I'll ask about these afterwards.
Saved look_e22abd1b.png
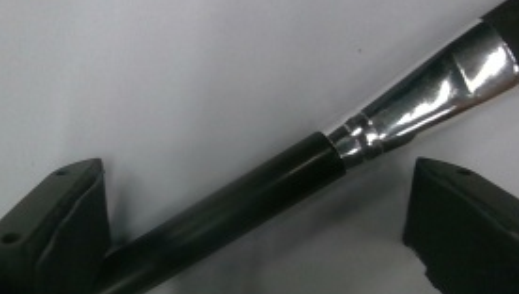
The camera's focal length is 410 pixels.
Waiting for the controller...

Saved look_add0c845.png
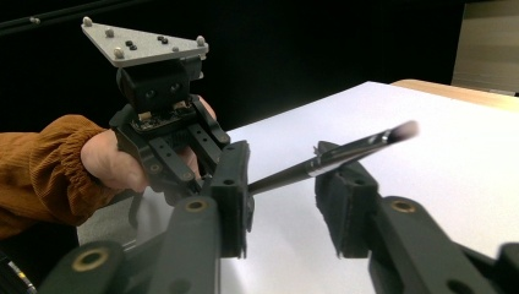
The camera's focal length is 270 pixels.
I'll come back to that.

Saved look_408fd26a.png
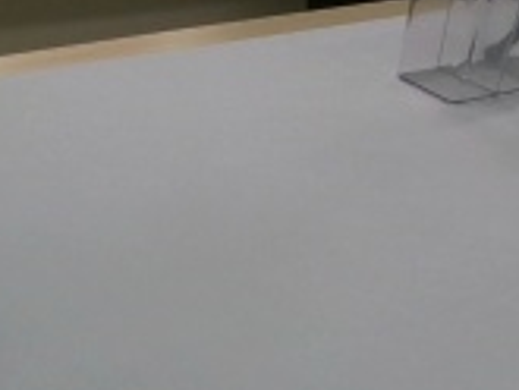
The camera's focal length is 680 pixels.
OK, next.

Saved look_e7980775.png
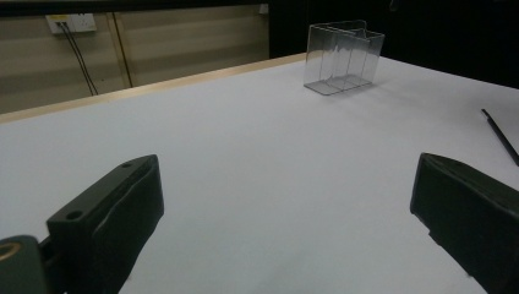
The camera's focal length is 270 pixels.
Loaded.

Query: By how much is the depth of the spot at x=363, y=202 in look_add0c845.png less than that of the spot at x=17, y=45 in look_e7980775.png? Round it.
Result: 100cm
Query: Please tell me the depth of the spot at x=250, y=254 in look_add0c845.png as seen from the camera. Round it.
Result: 25cm
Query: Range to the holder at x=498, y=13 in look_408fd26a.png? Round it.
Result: 44cm
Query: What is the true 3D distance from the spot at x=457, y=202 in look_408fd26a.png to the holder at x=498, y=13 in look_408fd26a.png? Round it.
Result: 16cm
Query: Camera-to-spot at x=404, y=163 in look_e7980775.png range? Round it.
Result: 29cm
